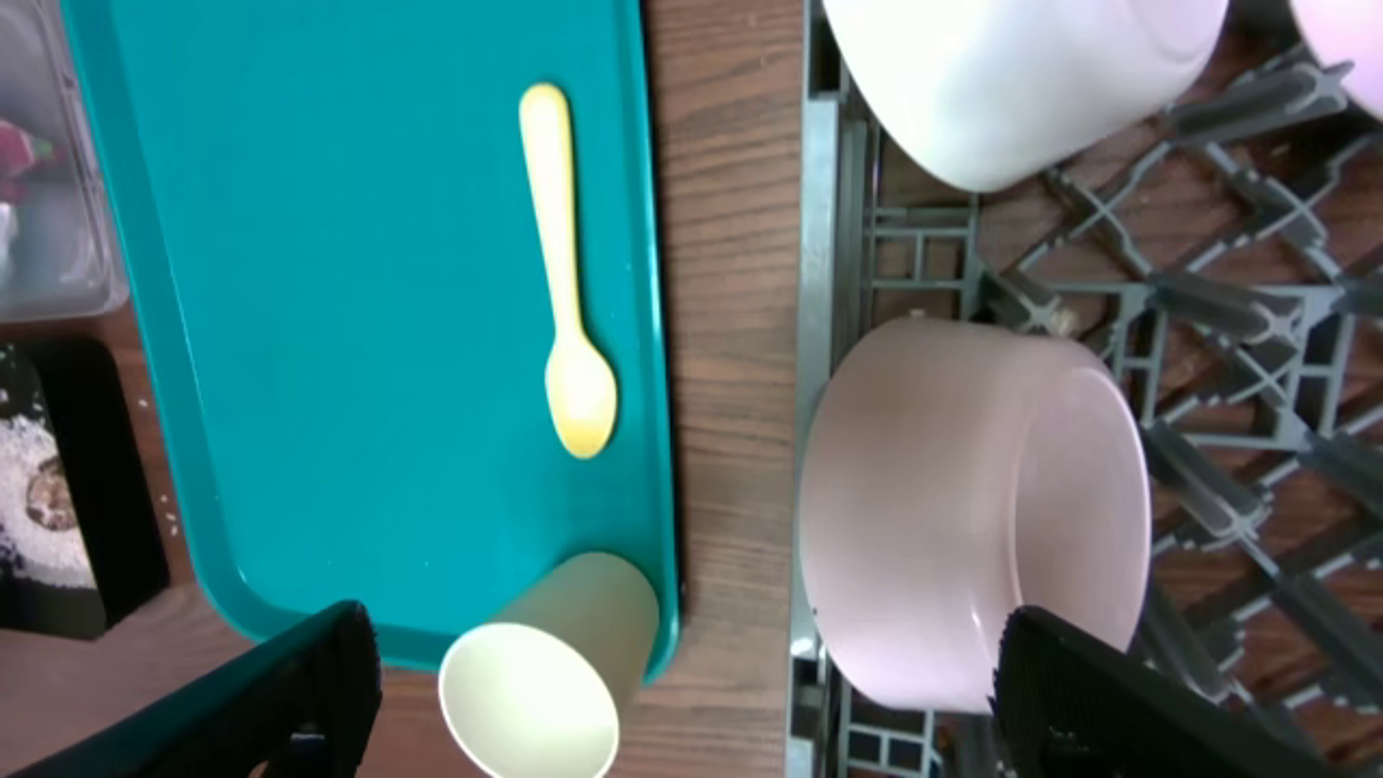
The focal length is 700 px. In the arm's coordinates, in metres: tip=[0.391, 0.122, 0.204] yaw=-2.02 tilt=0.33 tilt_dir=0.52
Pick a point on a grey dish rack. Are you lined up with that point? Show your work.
Grey dish rack: at (1280, 327)
Spot straight below the gripper: (791, 423)
Error right in the picture ≈ 0.112 m
Error up in the picture ≈ 0.032 m
Picture right, in the arm's axes = (cos(yaw), sin(yaw)) = (cos(-2.02), sin(-2.02)) = (-0.434, -0.901)
Picture up, in the arm's axes = (-sin(yaw), cos(yaw)) = (0.901, -0.434)
Move = error right · picture right + error up · picture up = 0.112 · (-0.434, -0.901) + 0.032 · (0.901, -0.434) = (-0.020, -0.115) m
Goal = tip + move = (0.391, 0.122) + (-0.020, -0.115) = (0.371, 0.007) m
Length of the move = √((-0.020)² + (-0.115)²) = 0.117 m
Lined up (within 0.02 m)? 0.117 ≥ 0.02, so no
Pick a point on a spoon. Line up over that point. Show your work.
Spoon: at (584, 398)
Spot straight below the gripper: (791, 423)
Error right in the picture ≈ -0.104 m
Error up in the picture ≈ -0.024 m, ignoring height (the point only appears above the landing spot because of the viewpoint)
Picture right, in the arm's axes = (cos(yaw), sin(yaw)) = (cos(-2.02), sin(-2.02)) = (-0.434, -0.901)
Picture up, in the arm's axes = (-sin(yaw), cos(yaw)) = (0.901, -0.434)
Move = error right · picture right + error up · picture up = -0.104 · (-0.434, -0.901) + (-0.024) · (0.901, -0.434) = (0.024, 0.104) m
Goal = tip + move = (0.391, 0.122) + (0.024, 0.104) = (0.415, 0.226) m
Length of the move = √(0.024² + 0.104²) = 0.107 m
Lined up before moving (within 0.02 m)? 0.107 ≥ 0.02, so no
